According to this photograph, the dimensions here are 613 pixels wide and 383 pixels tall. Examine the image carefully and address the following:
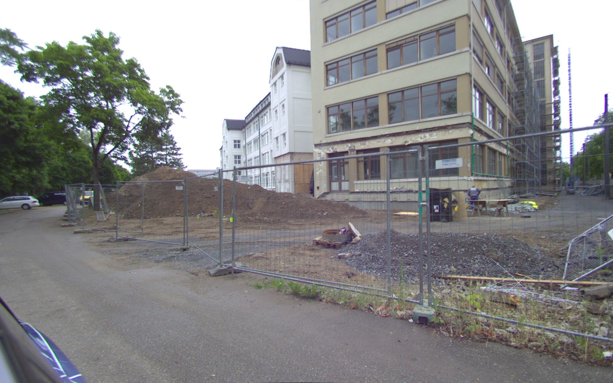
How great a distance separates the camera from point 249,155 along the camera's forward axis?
249 ft

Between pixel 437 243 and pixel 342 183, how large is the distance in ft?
71.7

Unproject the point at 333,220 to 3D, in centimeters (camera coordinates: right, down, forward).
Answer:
(162, 147, 1620)

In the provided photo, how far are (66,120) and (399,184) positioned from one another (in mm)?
22513

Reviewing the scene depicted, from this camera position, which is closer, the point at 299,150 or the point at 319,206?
the point at 319,206

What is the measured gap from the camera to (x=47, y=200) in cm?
4582

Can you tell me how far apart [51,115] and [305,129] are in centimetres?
2756

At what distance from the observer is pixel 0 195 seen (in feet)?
129

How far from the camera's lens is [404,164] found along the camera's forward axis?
80.4ft

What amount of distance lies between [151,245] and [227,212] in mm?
9998

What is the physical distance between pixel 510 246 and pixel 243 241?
7396 millimetres

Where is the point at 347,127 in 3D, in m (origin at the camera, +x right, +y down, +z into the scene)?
(4.82, -6.44, 33.68)

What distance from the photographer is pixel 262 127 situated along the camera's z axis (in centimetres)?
6439

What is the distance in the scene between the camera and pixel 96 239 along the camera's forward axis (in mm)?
11710

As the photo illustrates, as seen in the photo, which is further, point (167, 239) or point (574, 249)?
point (167, 239)

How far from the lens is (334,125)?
32.3 metres

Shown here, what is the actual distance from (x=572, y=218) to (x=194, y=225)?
55.3 ft

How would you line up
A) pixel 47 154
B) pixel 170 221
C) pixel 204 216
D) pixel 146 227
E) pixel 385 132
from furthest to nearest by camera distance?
pixel 47 154 → pixel 385 132 → pixel 204 216 → pixel 170 221 → pixel 146 227

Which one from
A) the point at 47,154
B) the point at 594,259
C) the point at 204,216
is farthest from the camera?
the point at 47,154

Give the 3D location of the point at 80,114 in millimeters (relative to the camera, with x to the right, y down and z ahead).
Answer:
(-12968, -4310, 18669)

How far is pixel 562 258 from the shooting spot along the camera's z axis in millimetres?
6462

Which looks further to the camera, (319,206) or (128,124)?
(128,124)

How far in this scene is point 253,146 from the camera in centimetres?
7292
